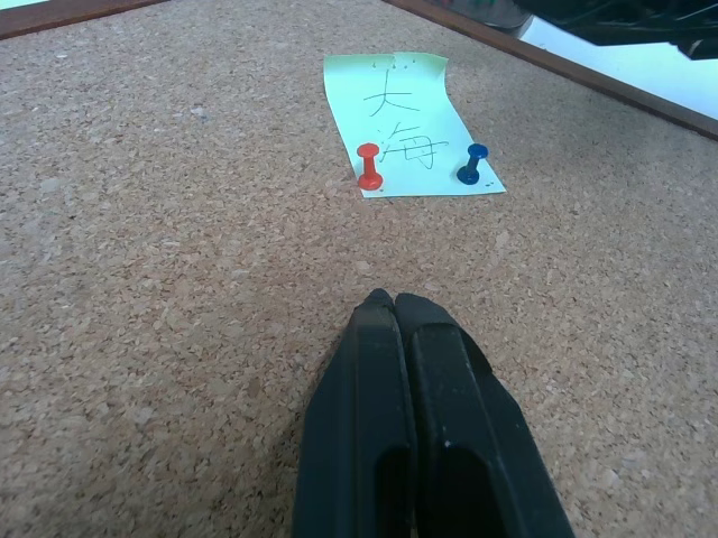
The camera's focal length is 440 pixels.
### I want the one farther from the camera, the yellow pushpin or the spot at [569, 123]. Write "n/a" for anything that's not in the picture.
n/a

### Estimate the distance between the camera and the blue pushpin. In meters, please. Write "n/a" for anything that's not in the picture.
0.145 m

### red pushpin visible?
Yes

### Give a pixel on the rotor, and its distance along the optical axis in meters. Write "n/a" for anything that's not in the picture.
n/a

